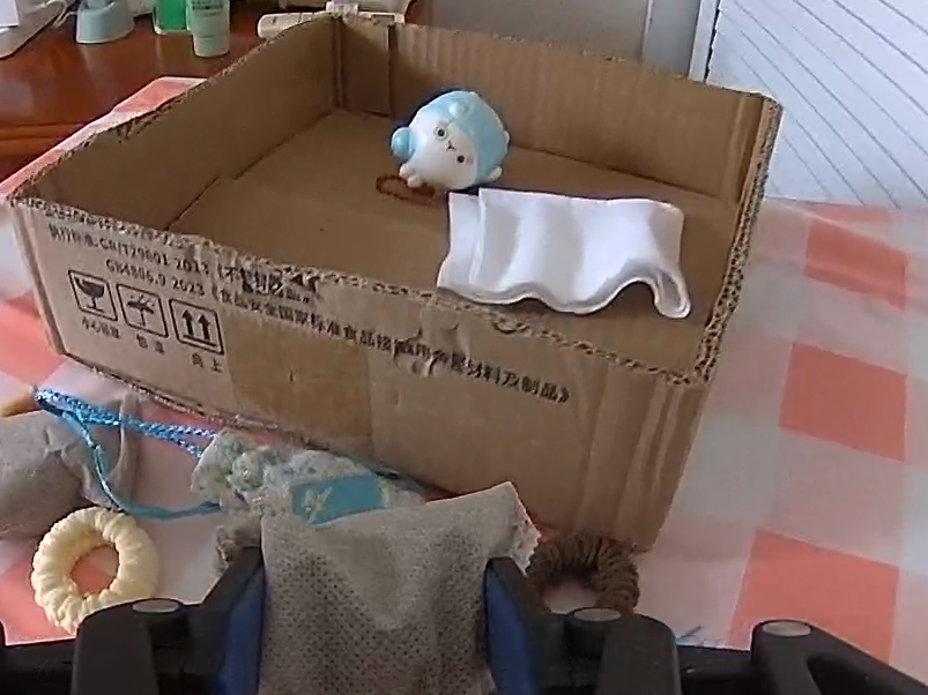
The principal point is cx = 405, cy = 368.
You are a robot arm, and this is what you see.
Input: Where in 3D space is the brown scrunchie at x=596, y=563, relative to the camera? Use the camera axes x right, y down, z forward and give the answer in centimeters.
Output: [6.4, 5.8, 25.0]
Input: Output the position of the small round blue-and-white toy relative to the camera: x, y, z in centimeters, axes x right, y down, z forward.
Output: [3.3, -10.4, 38.3]
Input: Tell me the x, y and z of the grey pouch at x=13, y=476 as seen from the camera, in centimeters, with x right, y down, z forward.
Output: [-12.3, 3.5, 26.7]
